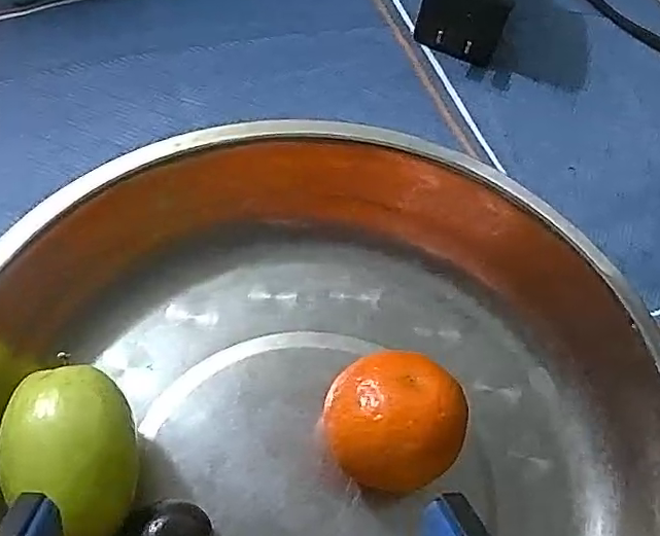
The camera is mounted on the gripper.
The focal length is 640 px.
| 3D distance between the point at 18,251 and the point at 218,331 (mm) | 69 |
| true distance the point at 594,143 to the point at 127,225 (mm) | 203 |
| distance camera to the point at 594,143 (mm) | 266 |
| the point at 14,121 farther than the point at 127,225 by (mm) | 37 |
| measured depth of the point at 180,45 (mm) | 263 |
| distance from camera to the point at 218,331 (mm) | 201 |
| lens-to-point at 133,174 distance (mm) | 188 |
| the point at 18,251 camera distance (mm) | 170 |
